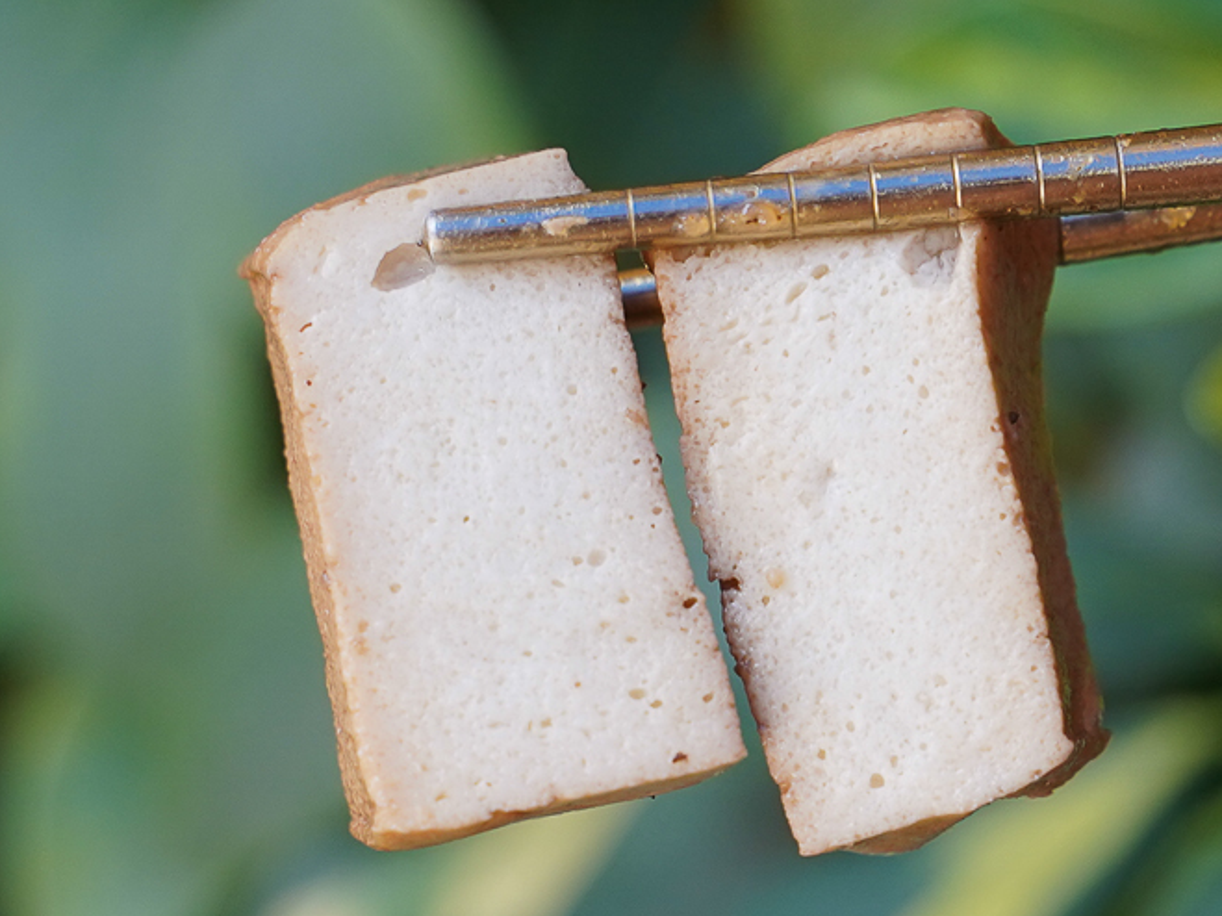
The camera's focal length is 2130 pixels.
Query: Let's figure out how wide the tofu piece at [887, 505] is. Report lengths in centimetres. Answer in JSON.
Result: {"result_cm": 2.3}
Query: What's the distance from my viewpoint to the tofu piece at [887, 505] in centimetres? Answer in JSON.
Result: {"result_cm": 13.8}
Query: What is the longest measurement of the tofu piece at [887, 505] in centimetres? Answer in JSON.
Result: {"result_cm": 4.6}
